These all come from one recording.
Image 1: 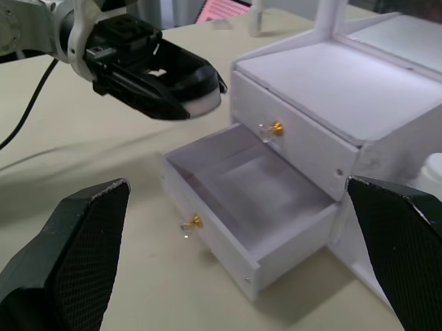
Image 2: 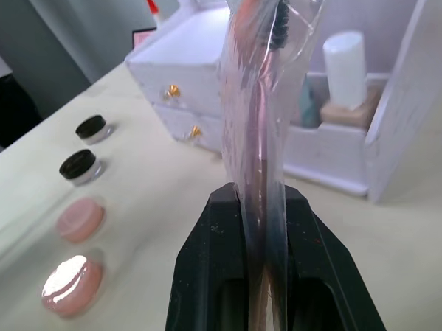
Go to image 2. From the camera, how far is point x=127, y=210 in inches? 13.3
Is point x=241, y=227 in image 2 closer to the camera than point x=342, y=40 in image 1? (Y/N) Y.
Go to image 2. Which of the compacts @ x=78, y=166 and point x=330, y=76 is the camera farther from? compacts @ x=78, y=166
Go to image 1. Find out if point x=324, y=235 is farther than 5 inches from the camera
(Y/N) Y.
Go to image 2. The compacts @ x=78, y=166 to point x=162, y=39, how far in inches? 8.5
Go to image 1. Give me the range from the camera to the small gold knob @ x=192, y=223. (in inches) 11.2
